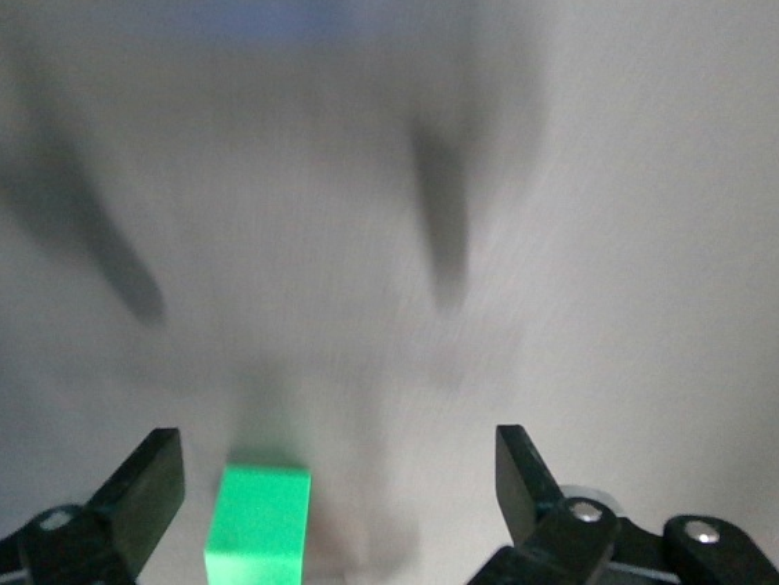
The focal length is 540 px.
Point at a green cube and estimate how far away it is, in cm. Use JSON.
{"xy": [254, 546], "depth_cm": 18.8}
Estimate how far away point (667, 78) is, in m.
0.12
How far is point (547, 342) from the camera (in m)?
0.17
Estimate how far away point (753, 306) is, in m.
0.17
